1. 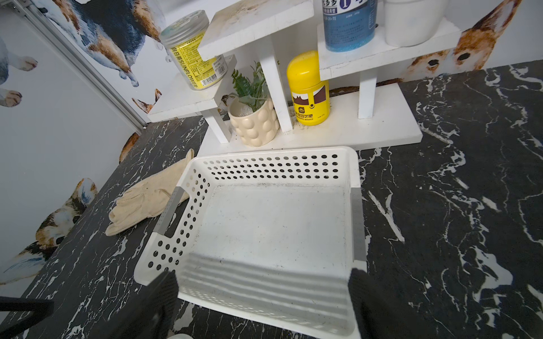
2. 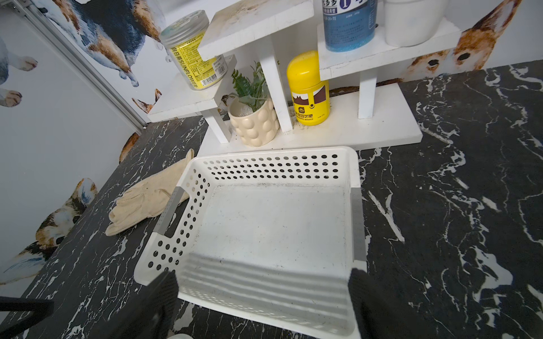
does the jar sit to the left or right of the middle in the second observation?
left
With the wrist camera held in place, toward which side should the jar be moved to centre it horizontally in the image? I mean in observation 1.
right
